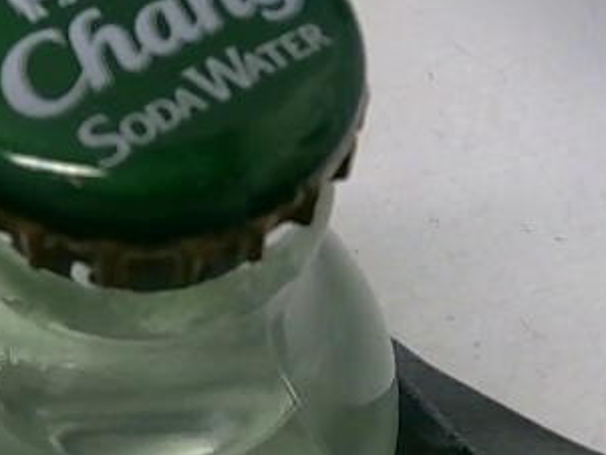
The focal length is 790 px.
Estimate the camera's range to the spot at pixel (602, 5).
Around 12.3 inches.

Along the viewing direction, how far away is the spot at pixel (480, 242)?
Around 9.8 inches.

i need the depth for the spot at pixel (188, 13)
Around 2.5 inches.

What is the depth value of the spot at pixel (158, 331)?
Around 2.8 inches.

